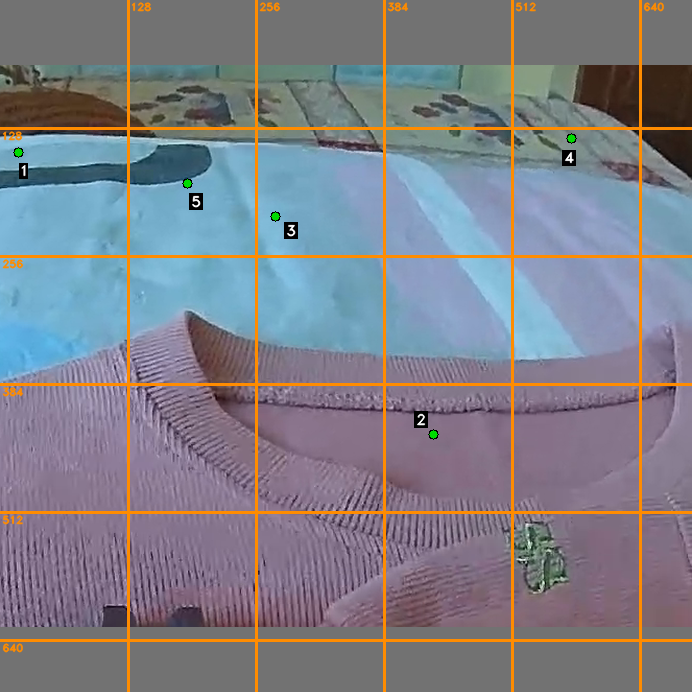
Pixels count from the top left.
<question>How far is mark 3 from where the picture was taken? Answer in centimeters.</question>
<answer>Its depth is about 33.3 centimeters.</answer>
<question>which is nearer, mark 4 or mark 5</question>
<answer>It's mark 5.</answer>
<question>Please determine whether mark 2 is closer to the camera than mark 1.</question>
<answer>yes</answer>
